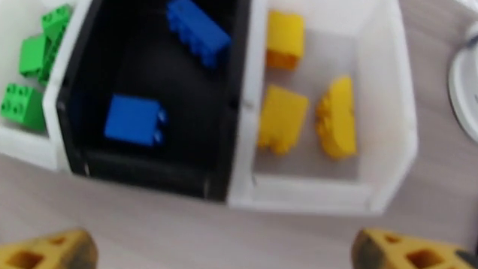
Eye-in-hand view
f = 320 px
Input: How deep is the black bin at pixel column 149, row 173 relative to the fingertips, in the gripper's pointing direction in mm?
Output: 101
Input: Could you work out how far sideways the hand must move to line up with the black bin at pixel column 149, row 173 in mm?
Output: left 56
